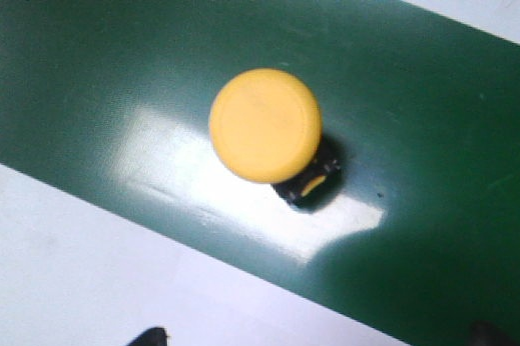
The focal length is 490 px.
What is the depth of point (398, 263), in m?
0.232
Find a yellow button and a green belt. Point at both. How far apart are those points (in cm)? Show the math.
Yellow button: at (267, 126), depth: about 16.1 cm
Green belt: at (480, 180), depth: about 22.9 cm
Gap in the image plane: about 9.3 cm
Depth gap = 22.9 - 16.1 = 6.8 cm
Distance = sqrt(gap in the image plane^2 + depth gap^2) = sqrt(9.3^2 + 6.8^2) = 11.5 cm
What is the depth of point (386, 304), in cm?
23.2
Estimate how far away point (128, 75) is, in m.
0.245
